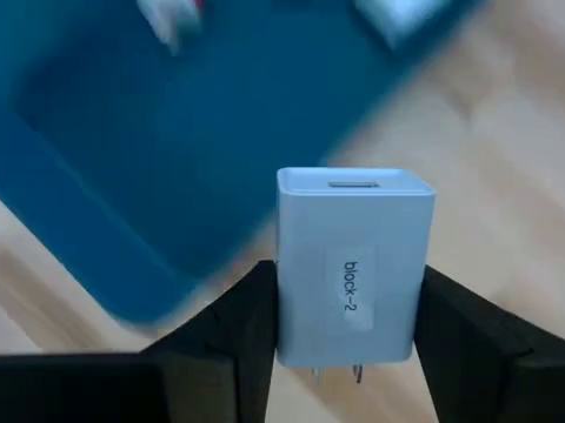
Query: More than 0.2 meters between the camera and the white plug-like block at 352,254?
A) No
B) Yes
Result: A
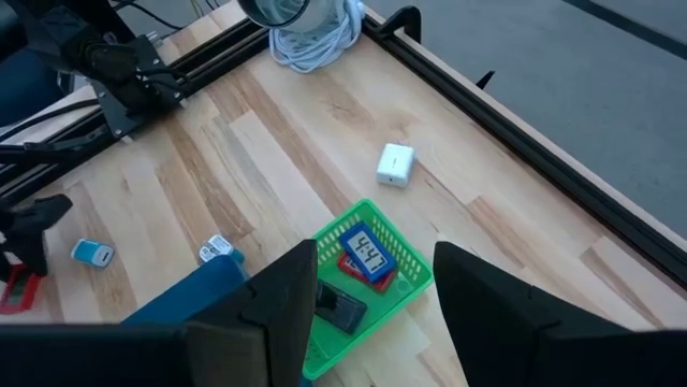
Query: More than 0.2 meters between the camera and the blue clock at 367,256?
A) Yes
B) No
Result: A
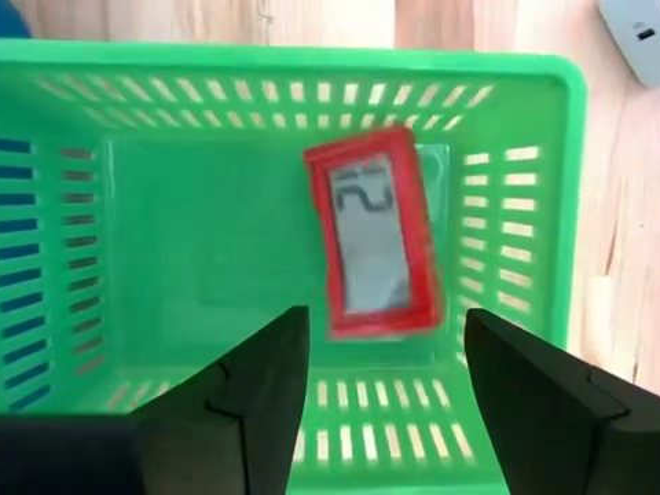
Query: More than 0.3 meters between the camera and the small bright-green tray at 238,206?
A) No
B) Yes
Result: A
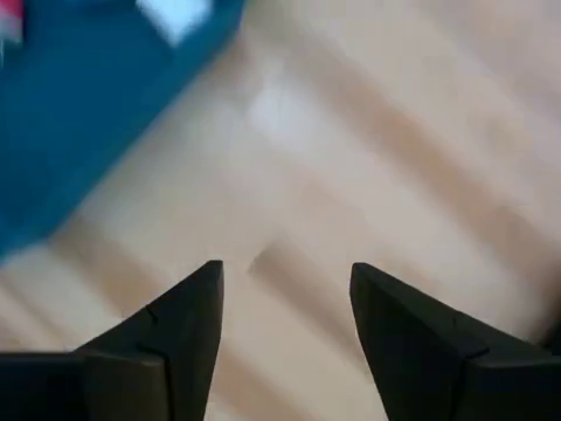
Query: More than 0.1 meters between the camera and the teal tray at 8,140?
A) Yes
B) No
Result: A
